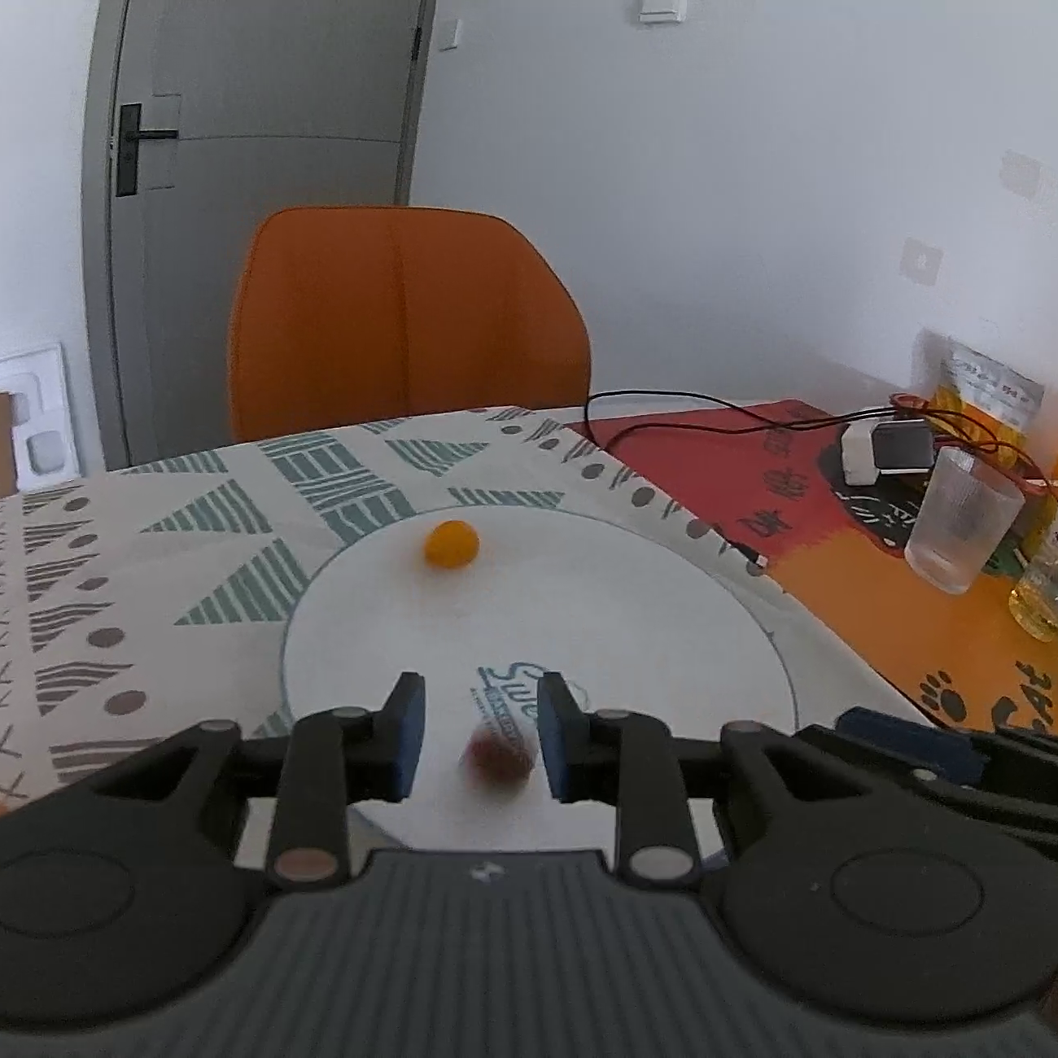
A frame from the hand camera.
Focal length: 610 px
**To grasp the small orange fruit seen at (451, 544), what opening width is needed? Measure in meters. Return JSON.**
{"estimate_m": 0.028}

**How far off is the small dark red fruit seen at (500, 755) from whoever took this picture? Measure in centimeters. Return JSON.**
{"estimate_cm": 22.7}

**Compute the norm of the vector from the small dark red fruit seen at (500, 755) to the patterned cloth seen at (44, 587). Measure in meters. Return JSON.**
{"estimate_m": 0.252}

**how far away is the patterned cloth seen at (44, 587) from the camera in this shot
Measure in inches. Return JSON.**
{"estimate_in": 10.3}

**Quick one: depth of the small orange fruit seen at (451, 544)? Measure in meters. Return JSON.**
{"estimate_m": 0.292}

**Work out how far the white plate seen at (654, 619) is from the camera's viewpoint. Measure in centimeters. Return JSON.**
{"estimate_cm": 28.7}

